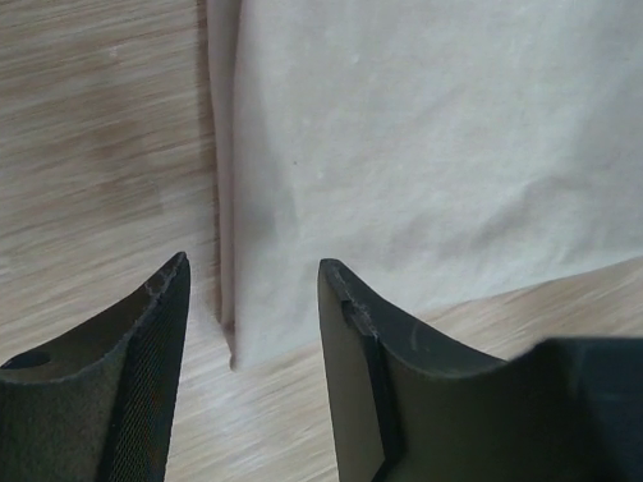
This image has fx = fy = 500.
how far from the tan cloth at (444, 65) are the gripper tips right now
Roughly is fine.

approx 0.10 m

